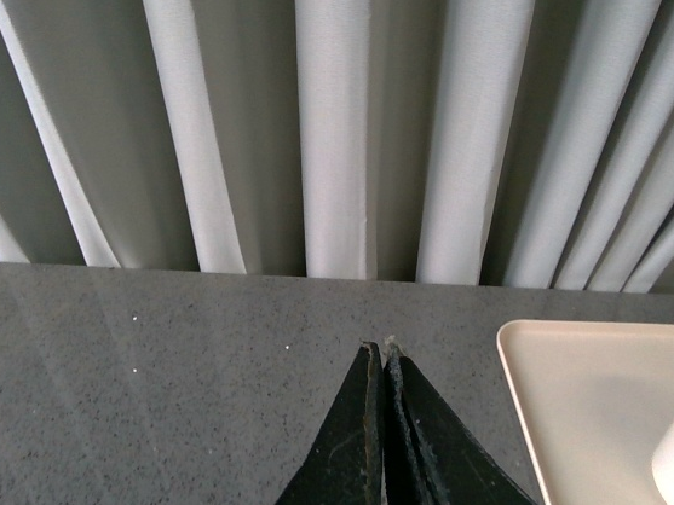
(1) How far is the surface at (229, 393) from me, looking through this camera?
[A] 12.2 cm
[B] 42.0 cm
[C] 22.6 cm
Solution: B
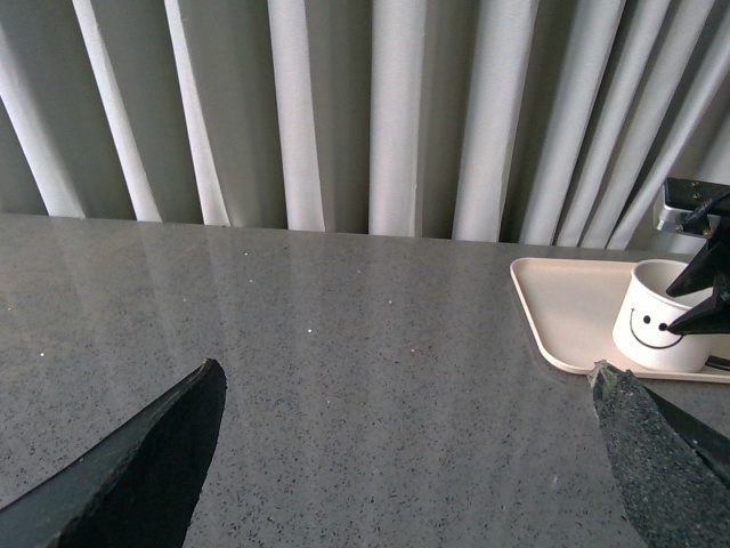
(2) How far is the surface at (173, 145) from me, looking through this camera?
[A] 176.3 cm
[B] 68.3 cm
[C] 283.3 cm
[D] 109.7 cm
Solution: B
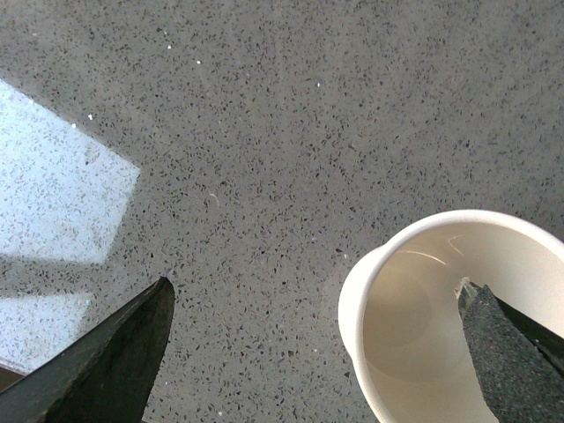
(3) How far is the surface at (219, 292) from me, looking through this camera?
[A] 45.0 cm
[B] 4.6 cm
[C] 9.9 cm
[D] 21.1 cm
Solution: D
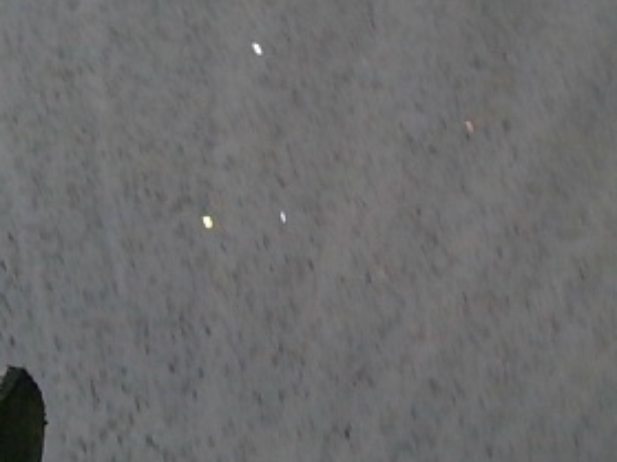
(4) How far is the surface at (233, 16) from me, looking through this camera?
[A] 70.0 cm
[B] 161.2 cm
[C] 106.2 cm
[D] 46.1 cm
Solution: D
